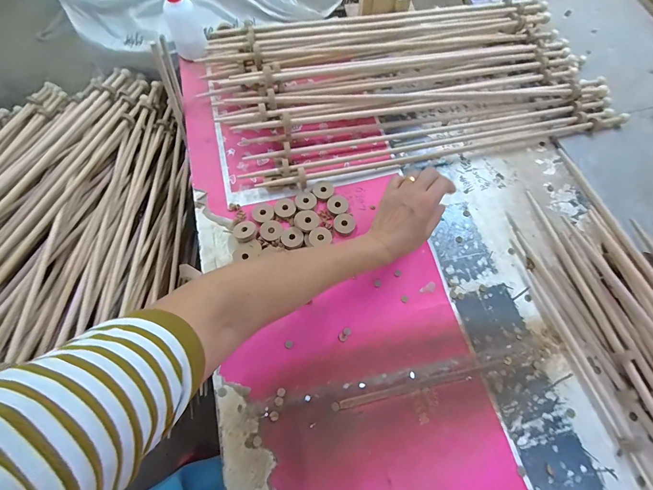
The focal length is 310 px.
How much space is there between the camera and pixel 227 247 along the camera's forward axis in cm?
48.4

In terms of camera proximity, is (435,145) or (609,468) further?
(435,145)

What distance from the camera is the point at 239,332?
30.3cm

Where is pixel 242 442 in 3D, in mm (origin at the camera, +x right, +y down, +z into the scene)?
(-104, 243, 385)

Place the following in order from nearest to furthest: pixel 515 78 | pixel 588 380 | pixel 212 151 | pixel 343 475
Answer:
pixel 343 475 → pixel 588 380 → pixel 212 151 → pixel 515 78

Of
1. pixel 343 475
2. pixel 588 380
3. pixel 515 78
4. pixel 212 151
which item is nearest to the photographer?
pixel 343 475

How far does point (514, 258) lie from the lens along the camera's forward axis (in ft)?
1.63

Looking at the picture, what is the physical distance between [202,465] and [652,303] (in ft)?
2.20

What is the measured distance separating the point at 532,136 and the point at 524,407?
1.529 ft

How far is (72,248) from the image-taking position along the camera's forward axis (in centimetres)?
55.9

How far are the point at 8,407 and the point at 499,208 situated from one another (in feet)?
1.99

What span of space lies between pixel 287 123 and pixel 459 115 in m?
0.34

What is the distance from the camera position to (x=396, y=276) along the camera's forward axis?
1.556 ft

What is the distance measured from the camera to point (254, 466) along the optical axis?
1.233 ft

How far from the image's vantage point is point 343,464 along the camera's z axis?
38.0cm

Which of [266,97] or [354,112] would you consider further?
[354,112]

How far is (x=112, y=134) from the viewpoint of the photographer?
62.3 cm

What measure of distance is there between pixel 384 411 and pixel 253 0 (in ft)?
2.63

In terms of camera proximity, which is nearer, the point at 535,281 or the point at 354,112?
the point at 535,281

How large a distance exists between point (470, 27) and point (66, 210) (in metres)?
0.85

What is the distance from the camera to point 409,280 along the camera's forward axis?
47.4 cm

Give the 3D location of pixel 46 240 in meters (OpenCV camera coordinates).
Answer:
(-0.476, -0.007, 0.533)

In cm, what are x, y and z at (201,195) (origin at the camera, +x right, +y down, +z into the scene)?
(-20.5, -8.2, 51.5)
